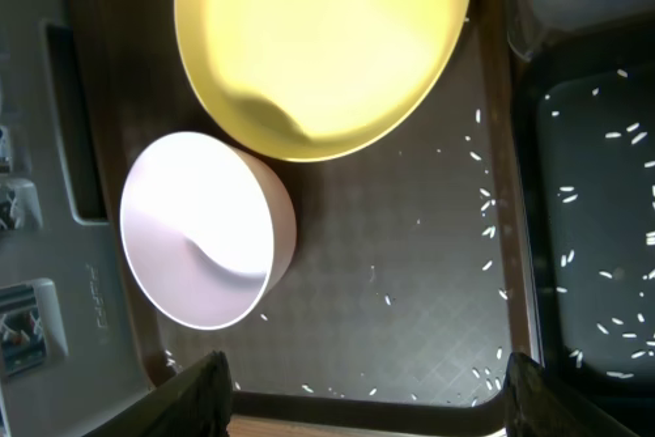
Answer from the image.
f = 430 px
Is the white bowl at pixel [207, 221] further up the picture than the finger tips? Yes
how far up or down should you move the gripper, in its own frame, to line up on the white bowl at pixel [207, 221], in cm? 5cm down
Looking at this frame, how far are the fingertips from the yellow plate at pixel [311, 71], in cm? Roughly 21cm
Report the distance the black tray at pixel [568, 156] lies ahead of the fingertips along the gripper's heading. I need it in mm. Roughly 138mm
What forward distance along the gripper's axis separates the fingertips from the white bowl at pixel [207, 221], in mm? Roughly 209mm
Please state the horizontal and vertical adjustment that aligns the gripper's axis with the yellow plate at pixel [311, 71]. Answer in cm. 3cm left / 5cm up
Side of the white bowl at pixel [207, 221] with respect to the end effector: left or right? Left
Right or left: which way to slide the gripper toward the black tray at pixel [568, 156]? Right
